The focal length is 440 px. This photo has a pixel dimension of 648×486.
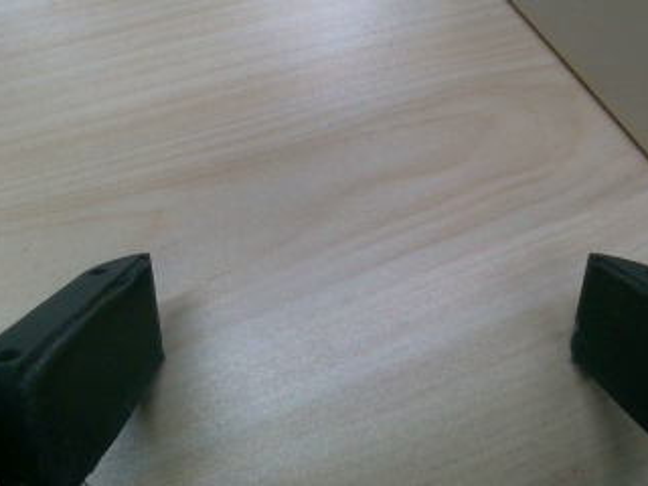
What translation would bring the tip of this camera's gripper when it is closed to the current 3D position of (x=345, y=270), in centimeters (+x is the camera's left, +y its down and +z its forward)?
(0.3, 0.0, 0.1)

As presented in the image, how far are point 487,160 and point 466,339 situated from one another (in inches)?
2.18

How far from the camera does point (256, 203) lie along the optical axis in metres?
0.123

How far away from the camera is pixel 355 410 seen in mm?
99

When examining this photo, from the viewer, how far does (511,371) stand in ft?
0.337

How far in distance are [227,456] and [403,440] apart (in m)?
0.038

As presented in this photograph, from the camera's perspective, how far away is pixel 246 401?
0.099 metres

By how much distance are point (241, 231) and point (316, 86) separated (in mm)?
58

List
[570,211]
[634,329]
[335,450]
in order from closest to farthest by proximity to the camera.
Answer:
1. [634,329]
2. [335,450]
3. [570,211]

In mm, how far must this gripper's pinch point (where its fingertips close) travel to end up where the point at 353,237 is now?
10

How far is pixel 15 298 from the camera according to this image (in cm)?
11.0

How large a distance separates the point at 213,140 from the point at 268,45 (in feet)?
0.147

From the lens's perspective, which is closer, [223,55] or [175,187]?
[175,187]

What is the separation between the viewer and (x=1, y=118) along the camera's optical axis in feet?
0.451

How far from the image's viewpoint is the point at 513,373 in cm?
10.3

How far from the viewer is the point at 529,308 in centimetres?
11.0

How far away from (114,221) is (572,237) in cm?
12.5

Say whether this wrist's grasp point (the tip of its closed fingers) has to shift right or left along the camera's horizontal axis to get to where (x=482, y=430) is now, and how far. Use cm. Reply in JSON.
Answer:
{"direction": "right", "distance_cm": 2.6}

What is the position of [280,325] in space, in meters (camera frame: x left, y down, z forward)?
(0.011, 0.020, 0.108)

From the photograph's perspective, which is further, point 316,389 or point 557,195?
point 557,195

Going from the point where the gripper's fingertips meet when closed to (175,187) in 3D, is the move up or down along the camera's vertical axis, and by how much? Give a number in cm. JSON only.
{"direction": "up", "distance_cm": 2.4}

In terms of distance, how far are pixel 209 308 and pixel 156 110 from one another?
2.77 inches

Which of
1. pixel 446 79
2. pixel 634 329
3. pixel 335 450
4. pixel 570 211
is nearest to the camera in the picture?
pixel 634 329

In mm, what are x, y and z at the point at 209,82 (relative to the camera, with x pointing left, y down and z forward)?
(38, -53, 145)

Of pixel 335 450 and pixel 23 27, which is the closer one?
pixel 335 450

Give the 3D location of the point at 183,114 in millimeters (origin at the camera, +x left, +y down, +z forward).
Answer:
(45, -41, 138)

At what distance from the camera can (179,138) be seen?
0.134 meters
